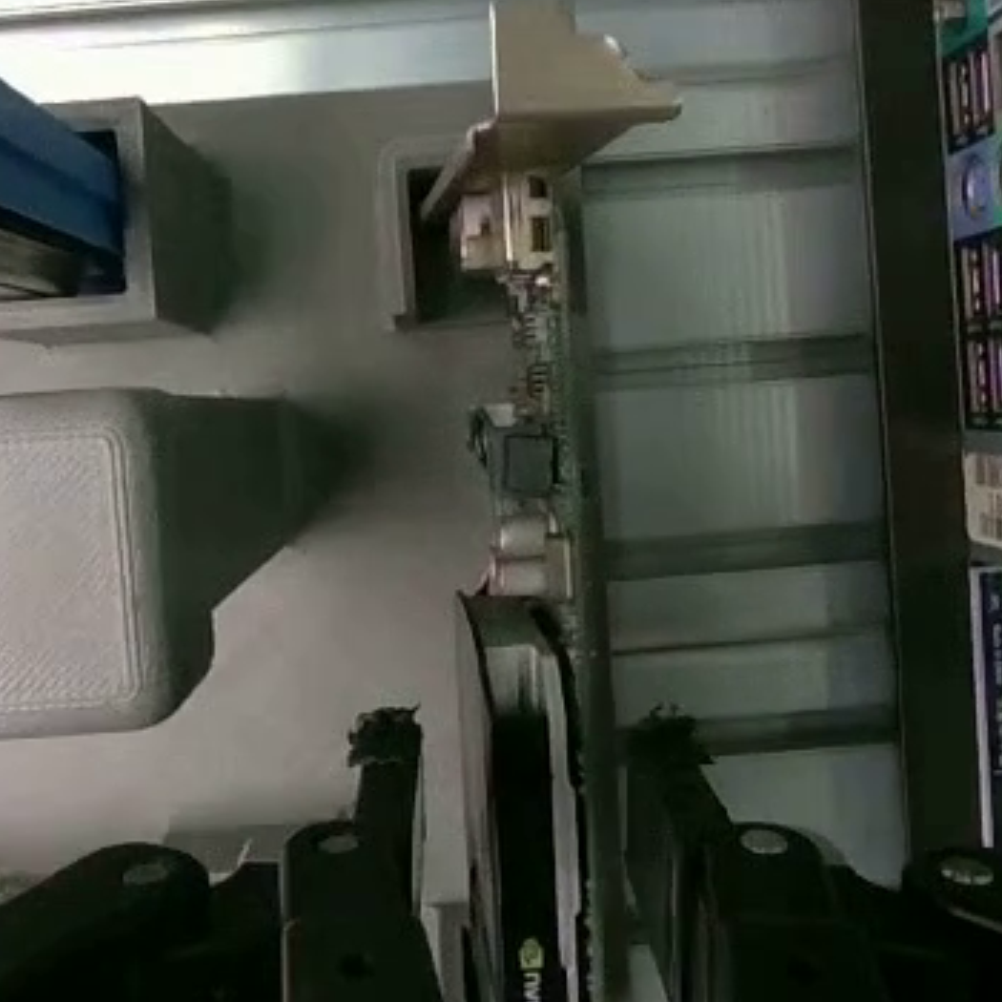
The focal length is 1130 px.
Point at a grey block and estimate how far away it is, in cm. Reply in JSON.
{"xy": [38, 548], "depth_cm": 9.1}
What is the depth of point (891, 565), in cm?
22.4
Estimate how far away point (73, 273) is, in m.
0.186
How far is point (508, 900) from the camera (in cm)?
15.9
